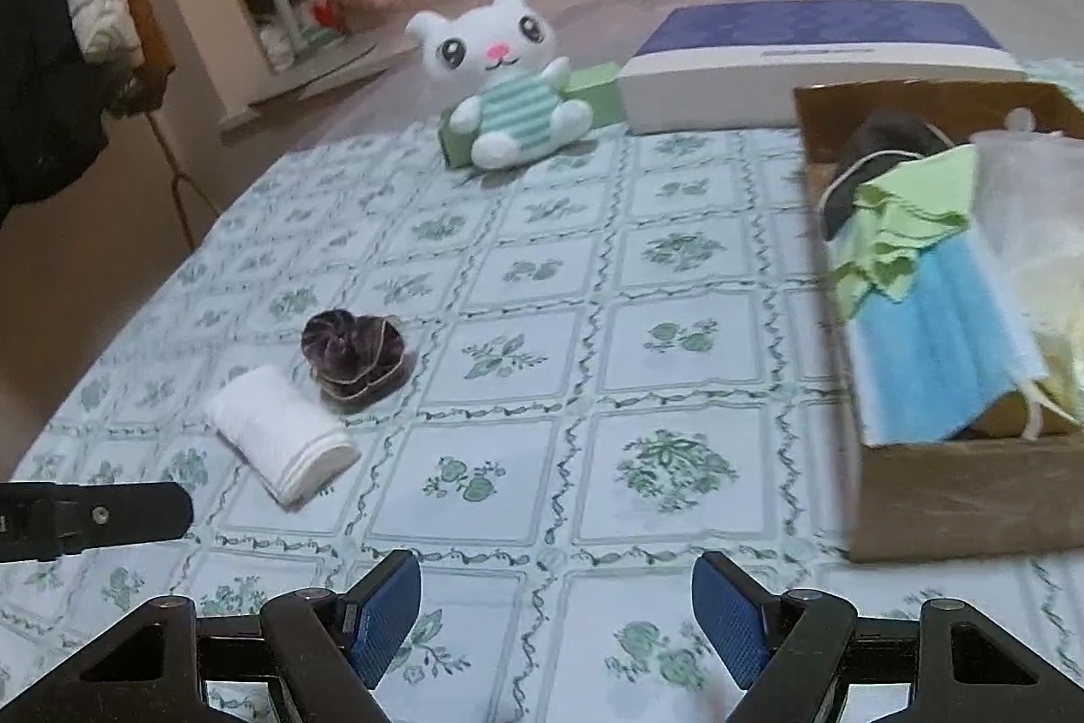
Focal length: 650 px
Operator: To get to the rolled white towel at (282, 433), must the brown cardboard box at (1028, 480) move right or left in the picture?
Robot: Left.
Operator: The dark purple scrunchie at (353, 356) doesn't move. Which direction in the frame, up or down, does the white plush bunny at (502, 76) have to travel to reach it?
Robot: Down.
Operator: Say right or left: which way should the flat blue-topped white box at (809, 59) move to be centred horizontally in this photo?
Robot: Left.
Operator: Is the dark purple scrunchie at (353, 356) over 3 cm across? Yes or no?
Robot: Yes.
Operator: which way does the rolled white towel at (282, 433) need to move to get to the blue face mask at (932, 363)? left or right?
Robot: Right.
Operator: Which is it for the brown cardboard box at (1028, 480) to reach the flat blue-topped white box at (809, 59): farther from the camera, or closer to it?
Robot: Farther.
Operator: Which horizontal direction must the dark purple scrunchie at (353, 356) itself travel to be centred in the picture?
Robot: Right.
